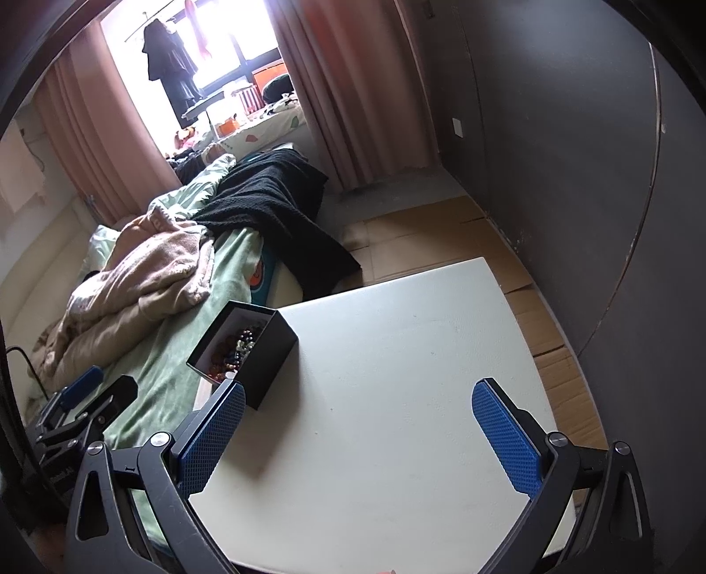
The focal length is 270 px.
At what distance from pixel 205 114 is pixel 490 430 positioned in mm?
2054

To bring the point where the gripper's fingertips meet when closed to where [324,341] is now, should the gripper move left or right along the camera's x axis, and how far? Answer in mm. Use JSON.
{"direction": "left", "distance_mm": 43}

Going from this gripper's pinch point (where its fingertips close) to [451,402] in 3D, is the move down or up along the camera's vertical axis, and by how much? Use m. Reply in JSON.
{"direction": "down", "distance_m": 0.059}

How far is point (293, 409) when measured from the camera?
0.954ft

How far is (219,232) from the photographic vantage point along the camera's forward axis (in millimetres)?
678

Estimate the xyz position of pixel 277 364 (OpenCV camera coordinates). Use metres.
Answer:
(-0.101, 0.076, 0.330)

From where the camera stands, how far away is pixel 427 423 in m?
0.236

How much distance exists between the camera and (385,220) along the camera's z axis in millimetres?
1292

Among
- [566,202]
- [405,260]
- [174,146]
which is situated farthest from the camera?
[174,146]

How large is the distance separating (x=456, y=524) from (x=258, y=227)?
768 mm

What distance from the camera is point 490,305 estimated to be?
29.3 centimetres

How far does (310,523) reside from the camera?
0.641ft

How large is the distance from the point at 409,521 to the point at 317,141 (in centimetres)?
160.4

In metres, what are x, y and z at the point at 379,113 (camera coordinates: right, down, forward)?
(0.121, -1.056, 1.243)

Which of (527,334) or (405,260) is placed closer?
(527,334)

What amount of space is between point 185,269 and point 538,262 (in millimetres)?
996

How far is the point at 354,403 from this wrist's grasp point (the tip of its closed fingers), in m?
0.162

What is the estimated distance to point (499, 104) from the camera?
60.0 centimetres

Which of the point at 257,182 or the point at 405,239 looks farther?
the point at 405,239

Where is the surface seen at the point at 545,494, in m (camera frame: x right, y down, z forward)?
(0.046, 0.046, 0.042)

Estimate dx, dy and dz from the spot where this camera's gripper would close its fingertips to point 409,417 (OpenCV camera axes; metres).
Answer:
(0.050, 0.074, 0.117)

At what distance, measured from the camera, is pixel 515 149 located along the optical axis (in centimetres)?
64.3

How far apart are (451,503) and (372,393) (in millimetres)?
141

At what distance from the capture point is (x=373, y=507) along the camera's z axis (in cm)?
19.5

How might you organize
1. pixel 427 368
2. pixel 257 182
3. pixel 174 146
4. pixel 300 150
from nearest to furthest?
pixel 427 368, pixel 257 182, pixel 300 150, pixel 174 146

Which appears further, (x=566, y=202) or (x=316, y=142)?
(x=316, y=142)

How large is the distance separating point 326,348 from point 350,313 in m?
0.058
